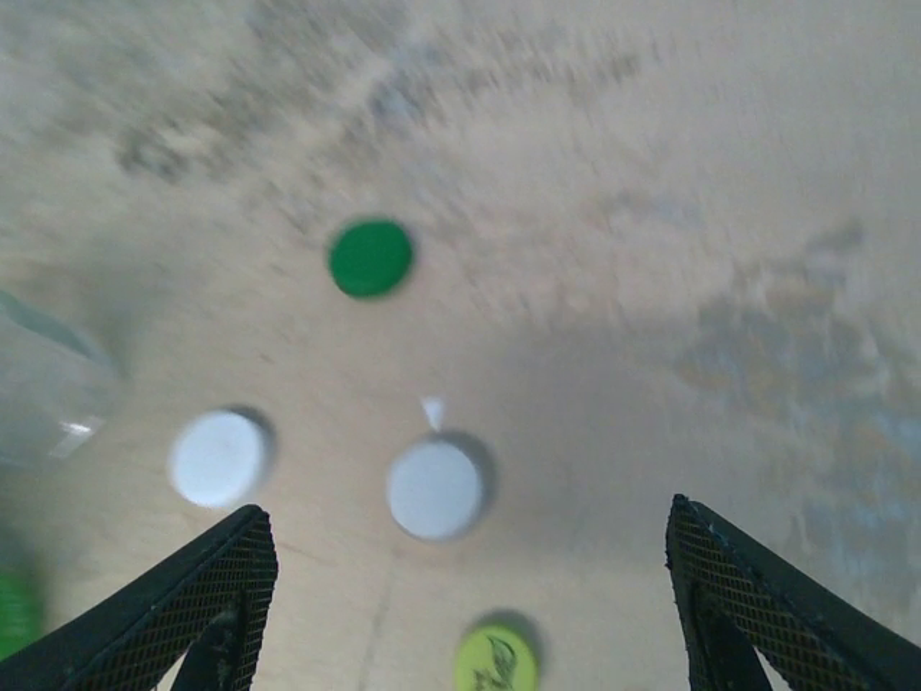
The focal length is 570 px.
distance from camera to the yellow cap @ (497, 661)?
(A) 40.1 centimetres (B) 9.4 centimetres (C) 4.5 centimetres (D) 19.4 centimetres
D

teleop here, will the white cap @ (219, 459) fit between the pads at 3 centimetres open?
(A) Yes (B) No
B

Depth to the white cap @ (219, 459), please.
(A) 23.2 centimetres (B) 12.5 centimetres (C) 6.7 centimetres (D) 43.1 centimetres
A

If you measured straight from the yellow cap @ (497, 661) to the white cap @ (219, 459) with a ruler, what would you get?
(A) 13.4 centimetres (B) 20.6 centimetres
A

